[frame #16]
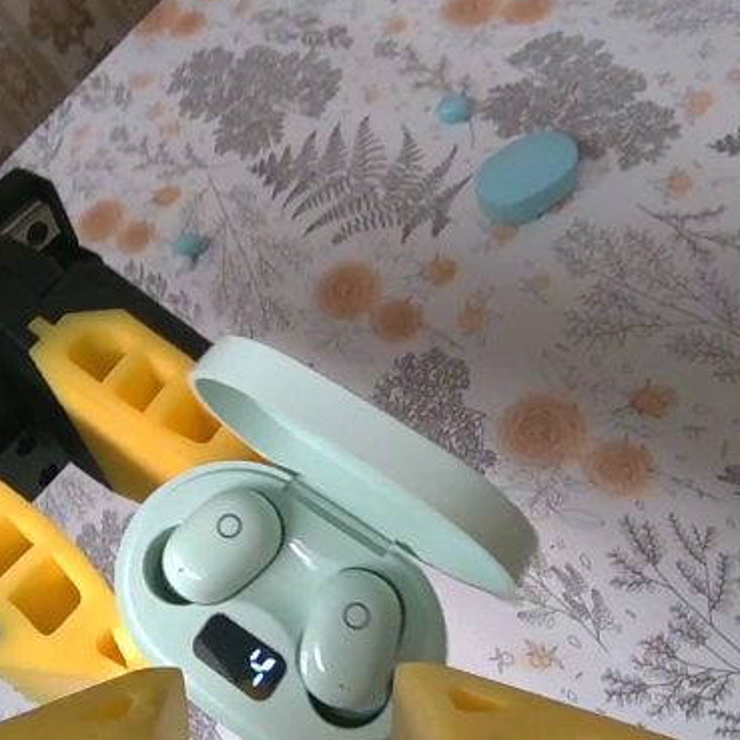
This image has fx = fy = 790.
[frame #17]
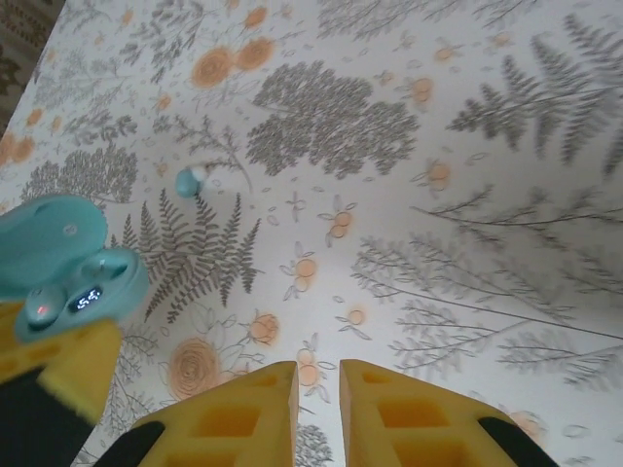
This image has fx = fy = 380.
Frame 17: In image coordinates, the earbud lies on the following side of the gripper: left.
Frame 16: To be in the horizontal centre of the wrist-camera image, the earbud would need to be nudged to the right.
